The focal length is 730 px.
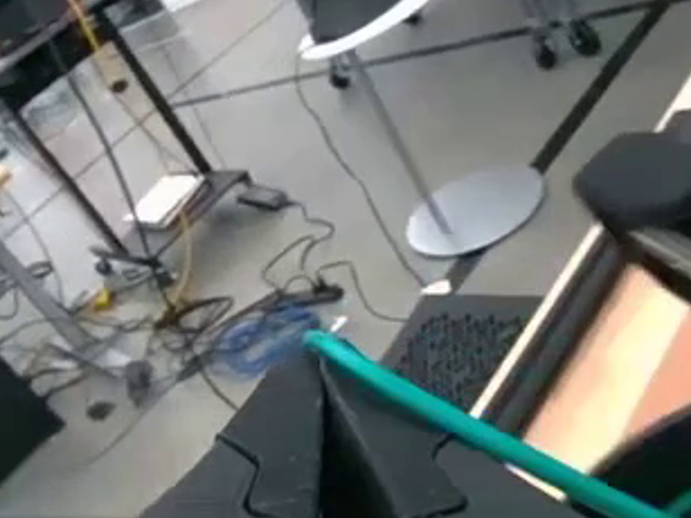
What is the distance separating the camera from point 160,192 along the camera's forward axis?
2.961m

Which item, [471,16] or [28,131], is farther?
[471,16]

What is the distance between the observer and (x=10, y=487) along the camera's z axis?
2.152 m

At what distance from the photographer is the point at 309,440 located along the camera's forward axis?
0.238ft

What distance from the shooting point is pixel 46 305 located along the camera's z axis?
245.9 centimetres

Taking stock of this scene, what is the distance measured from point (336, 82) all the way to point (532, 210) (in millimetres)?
1746

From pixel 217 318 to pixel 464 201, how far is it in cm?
85.2

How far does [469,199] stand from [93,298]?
64.19 inches

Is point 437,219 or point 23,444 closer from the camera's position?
point 437,219

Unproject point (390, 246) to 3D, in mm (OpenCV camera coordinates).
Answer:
(123, -37, 2162)

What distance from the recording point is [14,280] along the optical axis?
7.780 feet

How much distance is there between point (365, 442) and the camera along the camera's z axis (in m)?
0.074

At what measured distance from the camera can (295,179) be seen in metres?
2.858

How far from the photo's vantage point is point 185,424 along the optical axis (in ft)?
6.448

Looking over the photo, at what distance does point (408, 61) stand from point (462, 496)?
3.313 m

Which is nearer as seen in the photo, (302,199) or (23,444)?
(23,444)

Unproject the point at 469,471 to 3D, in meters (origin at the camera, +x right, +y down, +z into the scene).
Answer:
(0.011, 0.019, 0.068)
